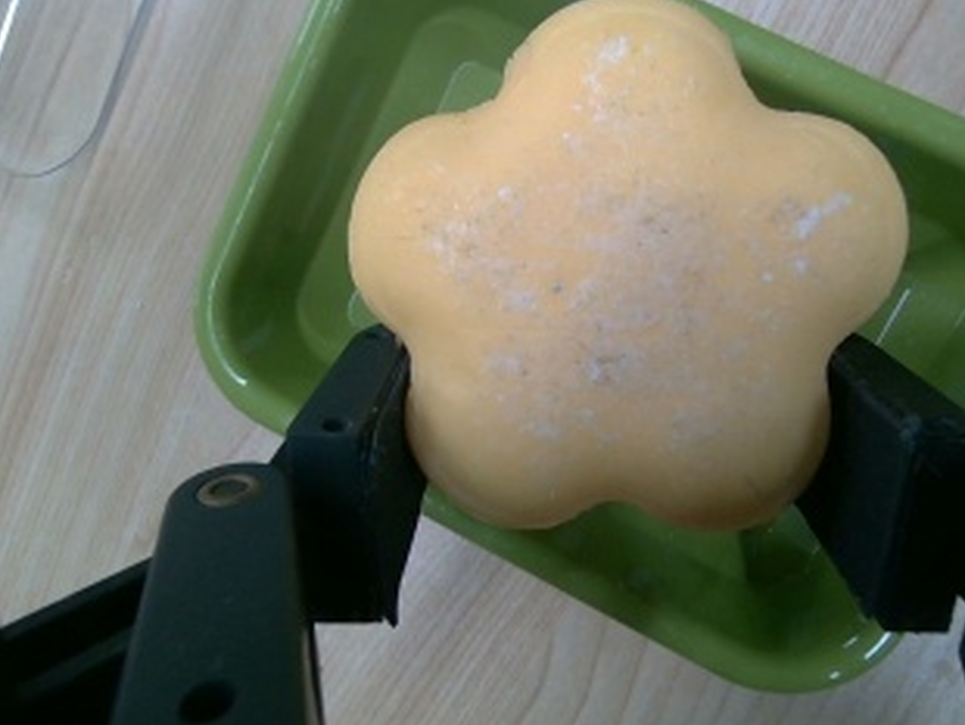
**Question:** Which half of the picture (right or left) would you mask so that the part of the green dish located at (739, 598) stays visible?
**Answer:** Left.

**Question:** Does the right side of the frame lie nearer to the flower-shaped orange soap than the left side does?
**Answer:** Yes.

